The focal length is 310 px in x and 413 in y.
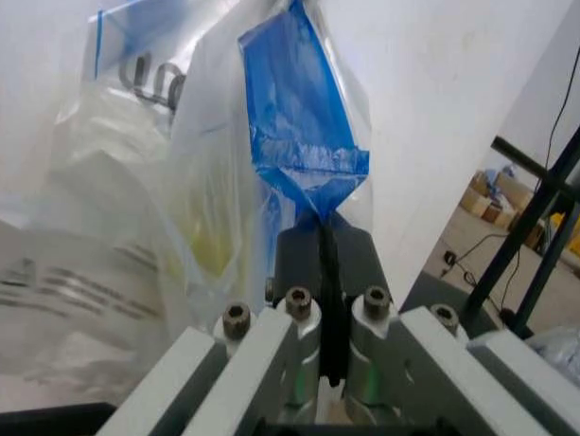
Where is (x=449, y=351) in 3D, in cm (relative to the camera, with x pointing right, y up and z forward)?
(3.5, -2.2, 6.6)

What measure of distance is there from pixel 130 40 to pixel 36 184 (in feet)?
0.531

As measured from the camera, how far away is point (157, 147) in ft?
0.955

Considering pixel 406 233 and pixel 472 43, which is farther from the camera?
pixel 406 233

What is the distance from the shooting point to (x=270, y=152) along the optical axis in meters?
0.126

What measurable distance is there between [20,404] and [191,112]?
1.302 ft

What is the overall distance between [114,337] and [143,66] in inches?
8.21

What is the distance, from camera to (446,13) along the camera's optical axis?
1.412 feet

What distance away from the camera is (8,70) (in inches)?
10.61

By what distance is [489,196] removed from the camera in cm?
326.0

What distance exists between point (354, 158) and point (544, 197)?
1.288 metres

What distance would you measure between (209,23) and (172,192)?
125mm

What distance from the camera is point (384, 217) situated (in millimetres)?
559

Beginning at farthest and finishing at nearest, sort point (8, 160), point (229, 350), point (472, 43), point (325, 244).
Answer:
point (472, 43) → point (8, 160) → point (325, 244) → point (229, 350)

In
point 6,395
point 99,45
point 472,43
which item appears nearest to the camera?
point 99,45

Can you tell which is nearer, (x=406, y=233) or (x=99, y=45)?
(x=99, y=45)

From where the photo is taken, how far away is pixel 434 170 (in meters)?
0.562

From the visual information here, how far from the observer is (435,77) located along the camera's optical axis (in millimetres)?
470

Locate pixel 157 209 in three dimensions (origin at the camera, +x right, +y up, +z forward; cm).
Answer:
(-13.1, 0.6, 30.3)

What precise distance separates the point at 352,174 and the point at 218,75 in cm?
20.9

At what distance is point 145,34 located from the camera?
0.261 meters

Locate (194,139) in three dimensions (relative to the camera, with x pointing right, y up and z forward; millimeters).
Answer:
(-94, 57, 301)

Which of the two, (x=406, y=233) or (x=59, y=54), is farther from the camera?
(x=406, y=233)
